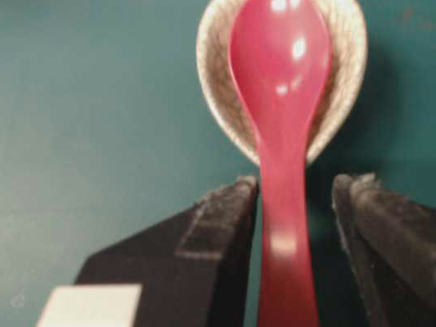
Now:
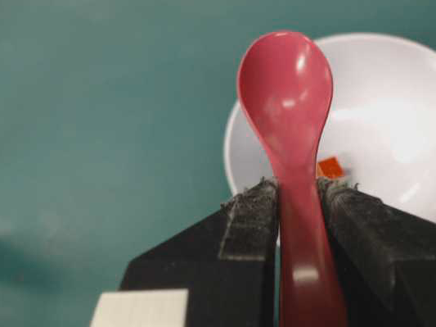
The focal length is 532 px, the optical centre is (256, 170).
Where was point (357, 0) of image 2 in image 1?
out of view
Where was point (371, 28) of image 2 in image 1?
out of view
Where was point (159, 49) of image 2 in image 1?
out of view
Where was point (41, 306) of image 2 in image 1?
[24, 11]
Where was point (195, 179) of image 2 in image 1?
out of view
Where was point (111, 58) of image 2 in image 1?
out of view
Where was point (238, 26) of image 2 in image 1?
out of view
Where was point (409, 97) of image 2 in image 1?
out of view
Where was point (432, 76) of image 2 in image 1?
out of view
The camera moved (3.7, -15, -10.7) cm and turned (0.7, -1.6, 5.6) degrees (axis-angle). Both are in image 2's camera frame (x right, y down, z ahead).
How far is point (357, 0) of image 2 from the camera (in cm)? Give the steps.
Match in image 1: out of view, so can't triangulate
Depth ≈ 42.9 cm
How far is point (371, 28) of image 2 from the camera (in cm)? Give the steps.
Match in image 1: out of view, so can't triangulate
Depth ≈ 41.4 cm
